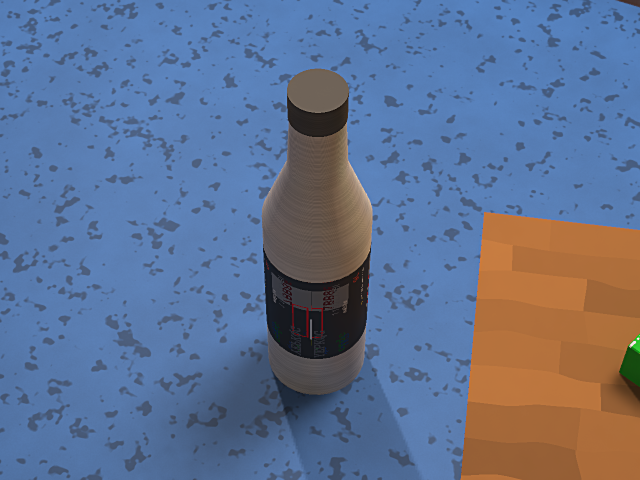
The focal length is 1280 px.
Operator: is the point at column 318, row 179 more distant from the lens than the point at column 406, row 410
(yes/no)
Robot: No
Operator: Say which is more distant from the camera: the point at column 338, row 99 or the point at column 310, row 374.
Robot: I think the point at column 310, row 374.
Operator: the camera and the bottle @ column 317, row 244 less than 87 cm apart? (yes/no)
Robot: Yes
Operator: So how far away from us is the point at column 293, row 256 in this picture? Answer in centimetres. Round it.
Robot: It's roughly 68 cm from the lens.
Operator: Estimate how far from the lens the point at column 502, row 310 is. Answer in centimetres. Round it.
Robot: 82 cm, roughly.
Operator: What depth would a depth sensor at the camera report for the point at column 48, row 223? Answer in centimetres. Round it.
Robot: 86 cm or so.
